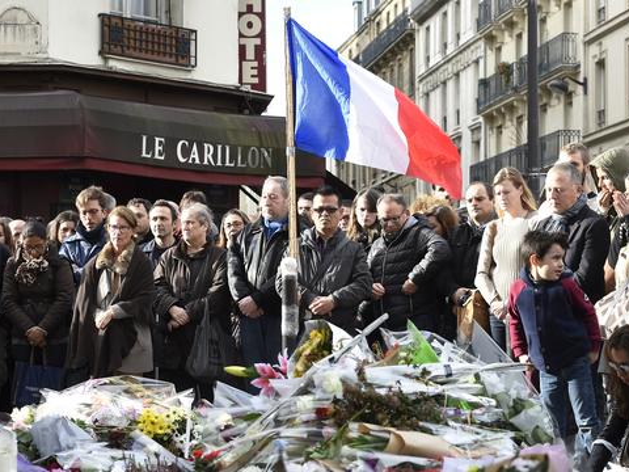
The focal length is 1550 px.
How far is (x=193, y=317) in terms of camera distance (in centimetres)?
1215

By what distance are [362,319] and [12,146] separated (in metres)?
12.3

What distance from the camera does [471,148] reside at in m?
62.4

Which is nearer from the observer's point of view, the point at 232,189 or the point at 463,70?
the point at 232,189

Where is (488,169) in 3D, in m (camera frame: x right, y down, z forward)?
(6.50, -2.48, 57.83)

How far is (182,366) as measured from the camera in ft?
40.2

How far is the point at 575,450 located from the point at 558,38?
41.6m

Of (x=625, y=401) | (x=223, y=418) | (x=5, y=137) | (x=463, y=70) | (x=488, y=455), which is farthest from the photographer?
(x=463, y=70)

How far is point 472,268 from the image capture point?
12098mm

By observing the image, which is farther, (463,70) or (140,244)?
(463,70)

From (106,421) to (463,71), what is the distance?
57619 millimetres

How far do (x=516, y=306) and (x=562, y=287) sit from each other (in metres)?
0.39

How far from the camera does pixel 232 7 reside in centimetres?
2659

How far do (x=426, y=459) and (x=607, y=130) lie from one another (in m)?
42.0

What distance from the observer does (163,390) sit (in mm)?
7681

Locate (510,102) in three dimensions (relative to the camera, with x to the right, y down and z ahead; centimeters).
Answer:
(707, -480, 5575)

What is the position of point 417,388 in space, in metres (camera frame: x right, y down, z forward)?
(0.36, 0.54, 5.42)

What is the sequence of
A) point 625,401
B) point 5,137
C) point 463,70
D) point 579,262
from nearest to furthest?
point 625,401 → point 579,262 → point 5,137 → point 463,70

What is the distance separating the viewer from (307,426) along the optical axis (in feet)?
16.8

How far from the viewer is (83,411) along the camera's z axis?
7173 millimetres

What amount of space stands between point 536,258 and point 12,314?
16.0 ft

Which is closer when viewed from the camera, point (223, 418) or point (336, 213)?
point (223, 418)

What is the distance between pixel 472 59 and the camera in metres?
61.6
